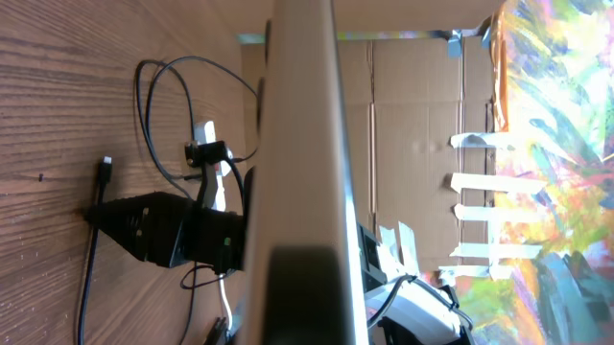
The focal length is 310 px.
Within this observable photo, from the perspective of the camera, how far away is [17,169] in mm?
239

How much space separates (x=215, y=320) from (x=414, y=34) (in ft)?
3.810

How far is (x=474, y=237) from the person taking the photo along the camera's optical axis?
1.127 metres

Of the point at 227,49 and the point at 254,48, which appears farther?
the point at 254,48

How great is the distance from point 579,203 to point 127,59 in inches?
56.37

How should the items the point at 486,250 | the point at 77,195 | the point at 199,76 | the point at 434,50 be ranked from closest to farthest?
the point at 77,195
the point at 199,76
the point at 434,50
the point at 486,250

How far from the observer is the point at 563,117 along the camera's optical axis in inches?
42.39

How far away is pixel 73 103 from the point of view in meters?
0.296

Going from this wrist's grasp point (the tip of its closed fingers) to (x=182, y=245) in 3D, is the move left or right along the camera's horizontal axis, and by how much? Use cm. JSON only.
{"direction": "left", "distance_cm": 11.8}

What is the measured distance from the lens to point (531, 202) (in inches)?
43.78

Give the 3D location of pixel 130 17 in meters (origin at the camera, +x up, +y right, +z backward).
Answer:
(0.201, -0.228, -0.398)

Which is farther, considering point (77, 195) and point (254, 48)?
point (254, 48)

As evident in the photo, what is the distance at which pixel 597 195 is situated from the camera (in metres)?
1.109

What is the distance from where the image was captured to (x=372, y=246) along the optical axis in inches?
13.90

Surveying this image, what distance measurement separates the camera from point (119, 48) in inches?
14.60

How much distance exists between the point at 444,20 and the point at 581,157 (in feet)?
2.350

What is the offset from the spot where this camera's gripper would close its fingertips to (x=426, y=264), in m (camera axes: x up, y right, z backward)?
(-0.299, 0.434, -1.040)

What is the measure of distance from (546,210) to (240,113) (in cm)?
113.3

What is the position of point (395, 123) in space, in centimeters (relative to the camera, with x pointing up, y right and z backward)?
(17.2, 30.3, -107.5)

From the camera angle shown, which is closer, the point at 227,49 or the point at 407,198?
the point at 227,49

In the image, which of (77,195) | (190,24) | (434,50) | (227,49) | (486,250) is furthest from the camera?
(486,250)

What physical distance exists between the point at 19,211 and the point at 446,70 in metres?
1.135

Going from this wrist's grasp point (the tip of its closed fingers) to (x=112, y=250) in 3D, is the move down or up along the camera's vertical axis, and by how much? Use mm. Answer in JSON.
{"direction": "down", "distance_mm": 54}

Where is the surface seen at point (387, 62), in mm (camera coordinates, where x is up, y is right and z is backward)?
(374, 268, -1053)

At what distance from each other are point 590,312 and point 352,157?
107.6cm

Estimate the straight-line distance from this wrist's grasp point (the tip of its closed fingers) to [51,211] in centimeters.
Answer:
28.1

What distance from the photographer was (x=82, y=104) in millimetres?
309
